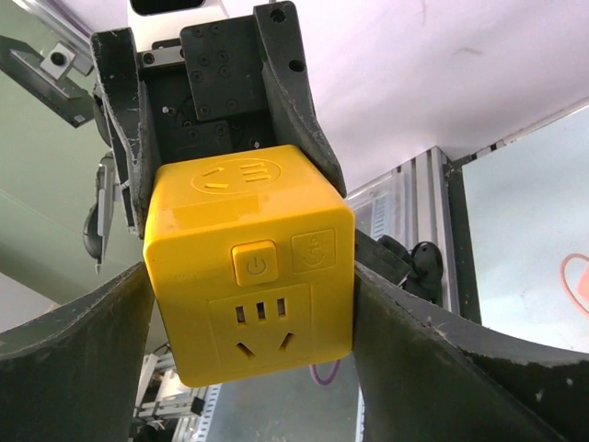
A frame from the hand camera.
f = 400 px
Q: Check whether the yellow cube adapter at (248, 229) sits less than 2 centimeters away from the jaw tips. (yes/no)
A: no
